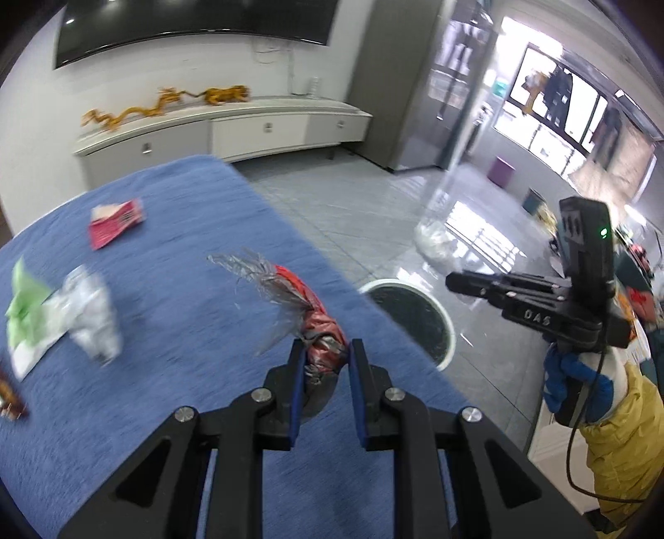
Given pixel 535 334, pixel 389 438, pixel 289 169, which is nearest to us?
pixel 389 438

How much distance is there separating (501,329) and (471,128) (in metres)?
2.300

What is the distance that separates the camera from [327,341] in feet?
0.383

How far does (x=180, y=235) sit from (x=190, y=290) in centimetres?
8.4

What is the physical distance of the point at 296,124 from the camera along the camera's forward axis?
4.090 ft

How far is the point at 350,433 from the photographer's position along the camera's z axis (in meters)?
0.167

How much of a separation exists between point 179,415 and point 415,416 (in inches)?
2.75

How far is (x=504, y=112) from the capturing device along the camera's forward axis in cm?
240.6

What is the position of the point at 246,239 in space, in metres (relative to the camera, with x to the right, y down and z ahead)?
(-0.093, -0.045, 0.276)

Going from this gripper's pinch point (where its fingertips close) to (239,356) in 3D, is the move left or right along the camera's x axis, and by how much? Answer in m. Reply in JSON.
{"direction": "left", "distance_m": 0.072}

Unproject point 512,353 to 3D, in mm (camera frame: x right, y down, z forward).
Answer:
(793, 320, 853)

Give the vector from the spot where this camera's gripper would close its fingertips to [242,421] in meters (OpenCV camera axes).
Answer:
(-0.024, 0.005, -0.070)

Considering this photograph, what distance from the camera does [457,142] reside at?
6.579ft

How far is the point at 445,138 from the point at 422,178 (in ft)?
1.788

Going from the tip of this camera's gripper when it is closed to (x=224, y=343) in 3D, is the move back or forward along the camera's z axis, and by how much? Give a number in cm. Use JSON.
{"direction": "forward", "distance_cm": 6.3}

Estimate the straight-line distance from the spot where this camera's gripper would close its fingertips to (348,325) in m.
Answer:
0.103

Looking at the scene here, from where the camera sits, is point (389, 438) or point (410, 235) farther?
point (410, 235)

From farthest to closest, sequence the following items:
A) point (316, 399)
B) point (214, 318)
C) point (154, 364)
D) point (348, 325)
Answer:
point (348, 325), point (214, 318), point (154, 364), point (316, 399)

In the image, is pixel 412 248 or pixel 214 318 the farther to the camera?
pixel 412 248

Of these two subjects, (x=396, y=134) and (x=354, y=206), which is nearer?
(x=354, y=206)

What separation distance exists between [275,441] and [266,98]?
1.597 meters

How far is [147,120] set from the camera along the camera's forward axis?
0.724 m

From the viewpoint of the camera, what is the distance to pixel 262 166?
139.5cm

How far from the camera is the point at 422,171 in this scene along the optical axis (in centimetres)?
204.5

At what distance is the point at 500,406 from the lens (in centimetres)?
67.5

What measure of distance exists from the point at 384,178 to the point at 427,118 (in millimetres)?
603

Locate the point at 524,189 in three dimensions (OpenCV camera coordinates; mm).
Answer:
(2753, -1268, 2633)
